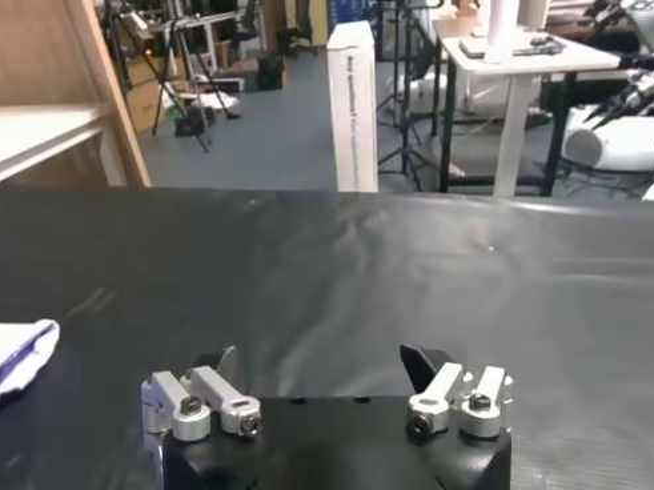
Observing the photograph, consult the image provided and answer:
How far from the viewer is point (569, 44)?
129.2cm

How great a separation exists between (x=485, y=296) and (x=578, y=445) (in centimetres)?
14.0

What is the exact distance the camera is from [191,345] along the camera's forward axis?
346 mm

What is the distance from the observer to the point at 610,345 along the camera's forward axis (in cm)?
32.2

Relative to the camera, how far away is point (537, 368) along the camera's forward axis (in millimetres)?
309

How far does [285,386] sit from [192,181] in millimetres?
2763

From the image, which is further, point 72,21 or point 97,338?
point 72,21

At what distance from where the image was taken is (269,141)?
11.373ft

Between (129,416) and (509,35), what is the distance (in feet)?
4.024

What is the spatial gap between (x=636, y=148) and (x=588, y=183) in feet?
0.936

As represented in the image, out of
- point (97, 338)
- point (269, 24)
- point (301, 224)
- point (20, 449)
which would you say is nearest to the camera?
point (20, 449)

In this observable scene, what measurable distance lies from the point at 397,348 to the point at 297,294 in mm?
106

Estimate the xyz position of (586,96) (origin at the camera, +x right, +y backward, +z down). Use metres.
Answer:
(1.910, -3.350, -1.093)

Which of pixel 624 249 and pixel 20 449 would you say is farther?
pixel 624 249

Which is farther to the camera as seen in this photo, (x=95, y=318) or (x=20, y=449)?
(x=95, y=318)

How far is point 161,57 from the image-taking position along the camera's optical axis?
4.335 m

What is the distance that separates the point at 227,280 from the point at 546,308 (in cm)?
28.0

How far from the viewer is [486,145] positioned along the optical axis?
2.935 metres

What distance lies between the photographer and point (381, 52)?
5875 mm

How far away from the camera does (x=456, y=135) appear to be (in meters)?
3.130

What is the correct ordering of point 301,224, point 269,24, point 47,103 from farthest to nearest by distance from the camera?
point 269,24 > point 47,103 > point 301,224

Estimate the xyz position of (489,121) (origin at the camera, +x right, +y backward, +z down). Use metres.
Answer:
(1.171, -3.259, -0.890)

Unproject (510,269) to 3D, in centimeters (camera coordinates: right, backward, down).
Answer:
(16.6, -40.7, 2.3)
